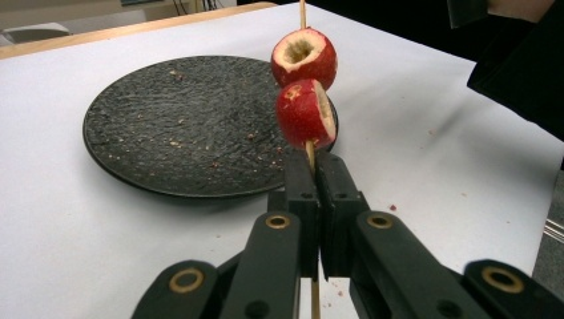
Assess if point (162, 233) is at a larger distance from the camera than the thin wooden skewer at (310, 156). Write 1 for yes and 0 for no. 1
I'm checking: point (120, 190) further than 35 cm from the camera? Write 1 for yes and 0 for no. 0
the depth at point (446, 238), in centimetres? 19.9 cm
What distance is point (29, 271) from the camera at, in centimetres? 15.7 cm
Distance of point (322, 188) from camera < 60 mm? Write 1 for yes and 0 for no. 0
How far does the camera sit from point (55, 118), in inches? 10.0 in
